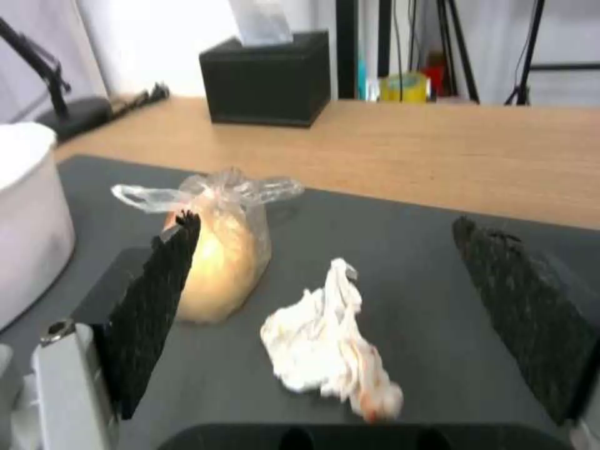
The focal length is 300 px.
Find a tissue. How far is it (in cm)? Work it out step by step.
Location: (327, 340)
Edge pixels: (274, 373), (365, 338)
Apparent span = √((365 - 274)² + (373 - 338)²) = 97 px
Actual span ≈ 6.3 cm
Depth = focal length · actual span / apparent span = 300 · 6.3 / 97 = 19.5 cm
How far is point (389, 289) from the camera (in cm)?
25.2
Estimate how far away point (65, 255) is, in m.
0.32
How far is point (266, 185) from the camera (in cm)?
30.5
